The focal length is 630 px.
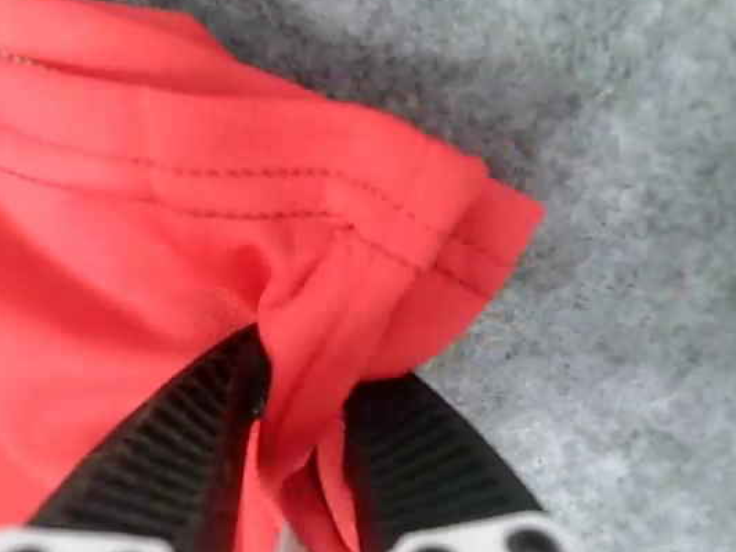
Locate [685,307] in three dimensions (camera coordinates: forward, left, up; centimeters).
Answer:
(10.9, -5.3, -0.5)

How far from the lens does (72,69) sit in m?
0.109

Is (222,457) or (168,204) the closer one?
(222,457)

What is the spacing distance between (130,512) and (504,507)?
0.160ft

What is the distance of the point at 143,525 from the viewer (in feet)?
0.262

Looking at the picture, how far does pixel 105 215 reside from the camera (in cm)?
12.0

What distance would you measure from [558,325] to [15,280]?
10.6cm

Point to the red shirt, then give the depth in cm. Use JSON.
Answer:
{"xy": [112, 212], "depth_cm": 11.9}

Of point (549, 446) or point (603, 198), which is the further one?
point (549, 446)

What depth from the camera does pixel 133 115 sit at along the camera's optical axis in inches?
4.25

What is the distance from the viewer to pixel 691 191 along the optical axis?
0.101 metres

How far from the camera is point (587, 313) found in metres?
0.113

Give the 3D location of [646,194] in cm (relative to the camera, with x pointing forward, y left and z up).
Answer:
(10.3, -4.5, 1.3)

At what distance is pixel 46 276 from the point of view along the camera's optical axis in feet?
0.412

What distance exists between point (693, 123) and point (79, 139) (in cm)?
10.3

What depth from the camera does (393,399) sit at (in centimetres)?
10.9

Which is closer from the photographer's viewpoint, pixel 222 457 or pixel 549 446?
pixel 222 457
